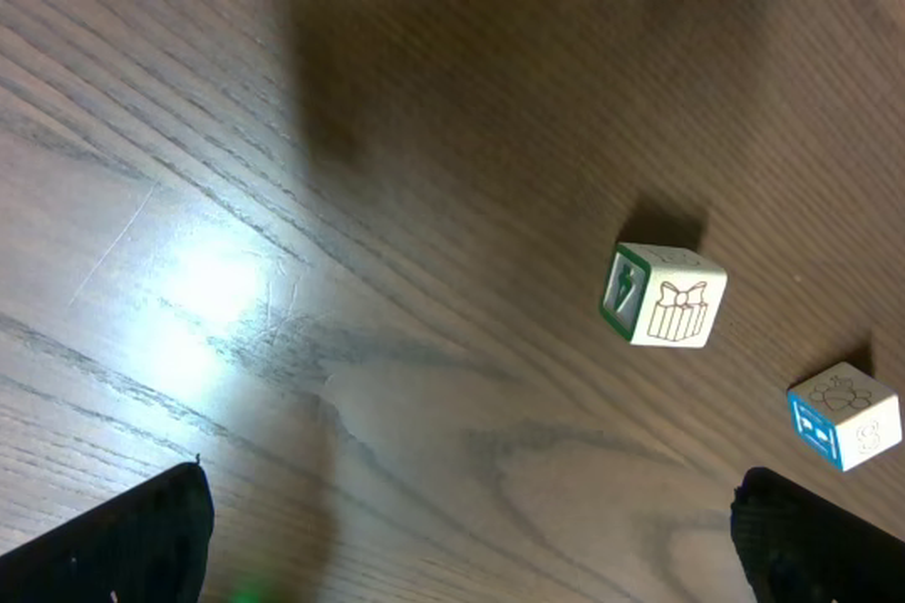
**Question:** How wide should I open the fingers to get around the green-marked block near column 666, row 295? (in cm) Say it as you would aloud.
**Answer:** Four centimetres.

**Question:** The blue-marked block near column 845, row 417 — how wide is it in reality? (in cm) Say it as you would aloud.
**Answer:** Four centimetres.

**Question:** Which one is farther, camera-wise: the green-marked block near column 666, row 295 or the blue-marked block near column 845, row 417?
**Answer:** The blue-marked block.

